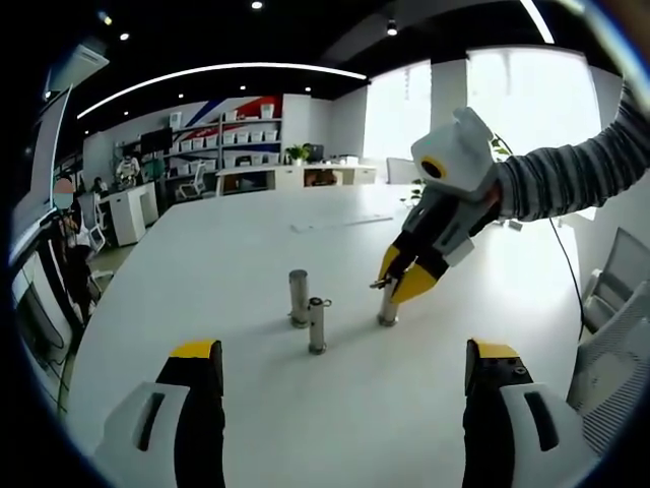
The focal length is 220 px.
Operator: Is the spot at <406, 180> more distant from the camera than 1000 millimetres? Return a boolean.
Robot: true
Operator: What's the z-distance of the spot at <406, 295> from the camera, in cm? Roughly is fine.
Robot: 20 centimetres
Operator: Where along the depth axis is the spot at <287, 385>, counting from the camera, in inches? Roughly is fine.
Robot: 6 inches
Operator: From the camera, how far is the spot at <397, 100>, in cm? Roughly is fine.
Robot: 318 centimetres
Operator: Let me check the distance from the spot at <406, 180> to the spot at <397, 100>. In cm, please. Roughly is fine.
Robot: 263 centimetres
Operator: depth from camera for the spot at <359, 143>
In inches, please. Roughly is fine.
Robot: 176 inches
